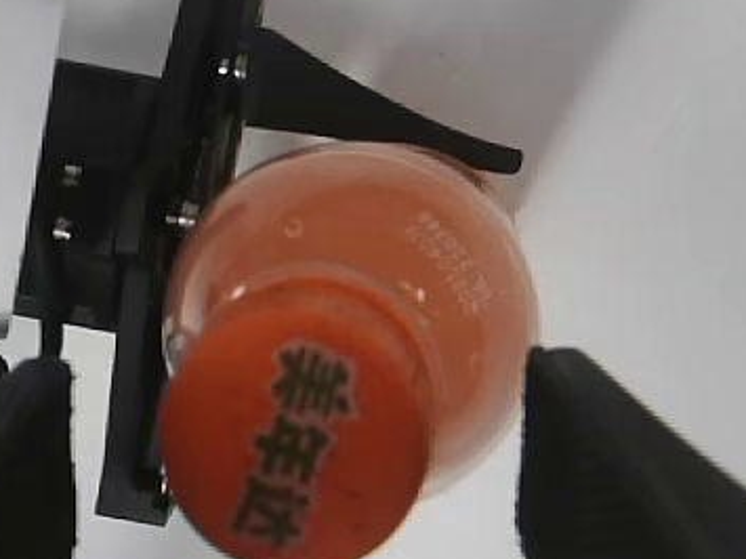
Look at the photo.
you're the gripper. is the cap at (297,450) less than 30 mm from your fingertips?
Yes
